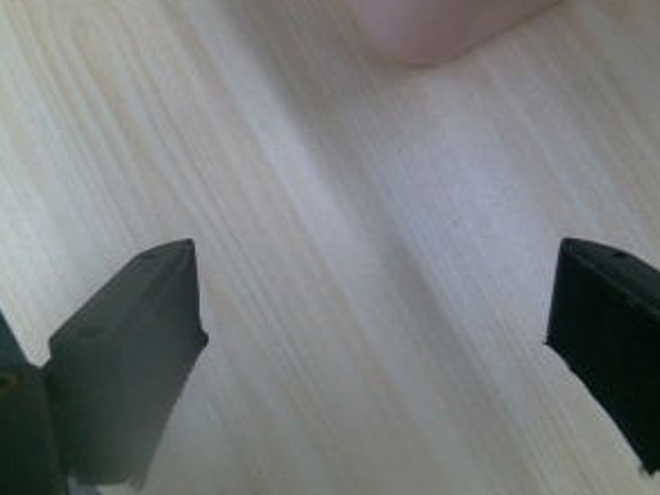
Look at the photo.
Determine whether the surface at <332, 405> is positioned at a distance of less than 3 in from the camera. no
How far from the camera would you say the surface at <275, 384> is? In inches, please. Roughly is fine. 7 in
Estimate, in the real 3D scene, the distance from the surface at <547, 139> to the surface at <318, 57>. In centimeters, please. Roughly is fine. 8 cm
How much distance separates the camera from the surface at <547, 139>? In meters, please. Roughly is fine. 0.17 m
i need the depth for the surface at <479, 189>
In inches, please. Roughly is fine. 7 in
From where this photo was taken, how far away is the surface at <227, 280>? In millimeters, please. 172 mm
